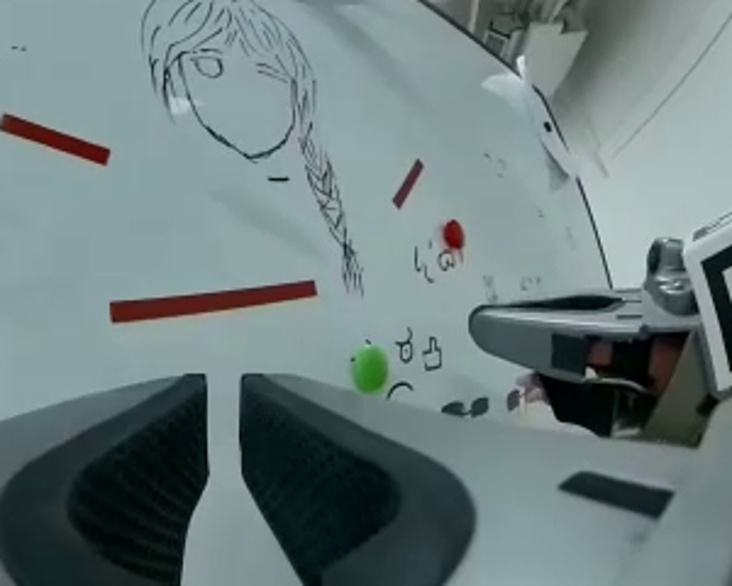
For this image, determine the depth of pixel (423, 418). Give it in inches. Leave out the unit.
3.9

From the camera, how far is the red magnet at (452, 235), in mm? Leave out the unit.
375

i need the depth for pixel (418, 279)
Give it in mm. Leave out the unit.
327

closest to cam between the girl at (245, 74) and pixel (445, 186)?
girl at (245, 74)

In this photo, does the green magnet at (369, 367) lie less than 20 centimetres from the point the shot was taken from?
No

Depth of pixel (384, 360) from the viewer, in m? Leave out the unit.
0.278

